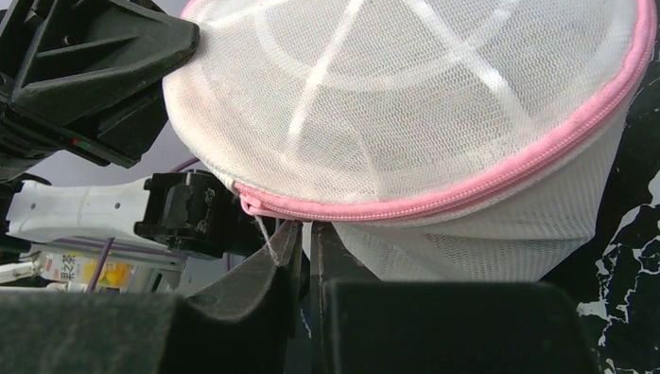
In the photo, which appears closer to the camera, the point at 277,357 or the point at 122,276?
the point at 277,357

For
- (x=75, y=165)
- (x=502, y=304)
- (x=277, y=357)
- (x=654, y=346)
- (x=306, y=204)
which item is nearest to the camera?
(x=502, y=304)

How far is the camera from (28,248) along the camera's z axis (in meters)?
0.510

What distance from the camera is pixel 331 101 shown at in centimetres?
12.1

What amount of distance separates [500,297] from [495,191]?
0.077 meters

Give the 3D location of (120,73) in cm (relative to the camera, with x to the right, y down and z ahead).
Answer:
(-8.0, -4.3, 15.3)

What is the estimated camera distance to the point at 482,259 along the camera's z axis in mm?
146

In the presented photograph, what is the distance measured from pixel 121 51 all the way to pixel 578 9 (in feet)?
0.537

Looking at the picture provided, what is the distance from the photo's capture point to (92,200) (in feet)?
1.436

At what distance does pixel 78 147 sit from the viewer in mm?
191

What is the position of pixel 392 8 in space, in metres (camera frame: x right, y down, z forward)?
(0.019, -0.054, 0.123)

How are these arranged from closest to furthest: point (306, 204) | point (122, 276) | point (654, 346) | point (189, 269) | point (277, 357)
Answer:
point (277, 357)
point (306, 204)
point (654, 346)
point (189, 269)
point (122, 276)

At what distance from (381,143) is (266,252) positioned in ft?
0.141

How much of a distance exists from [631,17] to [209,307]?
0.124m

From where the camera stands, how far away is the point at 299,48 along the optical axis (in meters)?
0.130

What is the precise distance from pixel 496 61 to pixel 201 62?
0.321ft

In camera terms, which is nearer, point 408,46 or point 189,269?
point 408,46

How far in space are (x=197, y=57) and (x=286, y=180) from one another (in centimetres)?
6.3

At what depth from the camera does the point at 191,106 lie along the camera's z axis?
139mm

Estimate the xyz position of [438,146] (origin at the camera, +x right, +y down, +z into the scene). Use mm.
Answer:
(29, -11, 110)

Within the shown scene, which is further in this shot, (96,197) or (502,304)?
(96,197)

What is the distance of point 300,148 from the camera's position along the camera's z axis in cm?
12.3

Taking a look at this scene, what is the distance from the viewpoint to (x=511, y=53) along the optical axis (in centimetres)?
10.8
